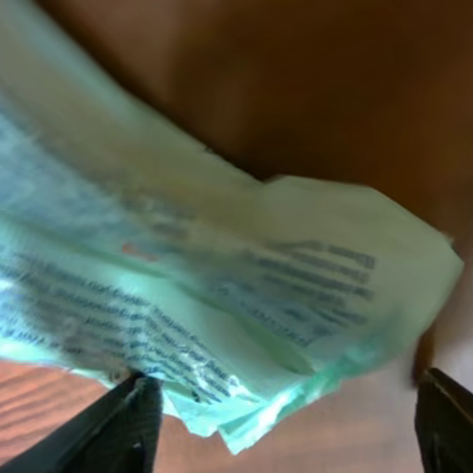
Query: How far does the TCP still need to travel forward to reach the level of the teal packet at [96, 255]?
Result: 0.2 in
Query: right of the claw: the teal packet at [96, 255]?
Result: no
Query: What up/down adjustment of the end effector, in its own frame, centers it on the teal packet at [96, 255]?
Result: up: 1.2 in
